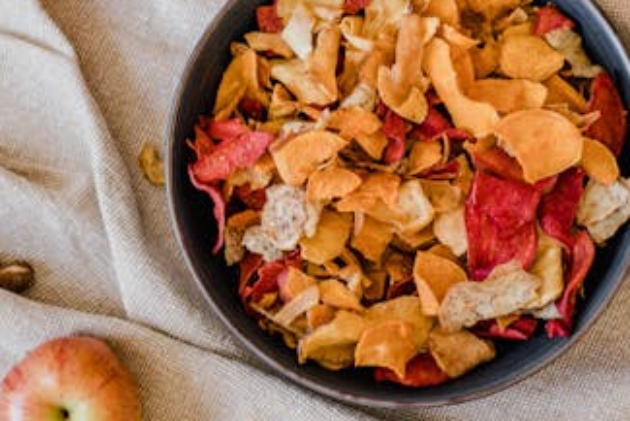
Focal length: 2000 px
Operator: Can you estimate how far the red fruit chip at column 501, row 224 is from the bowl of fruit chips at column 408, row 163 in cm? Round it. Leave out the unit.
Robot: 5
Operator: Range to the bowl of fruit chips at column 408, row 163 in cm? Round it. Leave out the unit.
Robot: 89
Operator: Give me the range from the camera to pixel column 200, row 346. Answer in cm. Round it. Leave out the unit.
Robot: 91
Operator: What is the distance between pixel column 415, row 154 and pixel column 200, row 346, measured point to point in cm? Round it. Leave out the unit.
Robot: 13
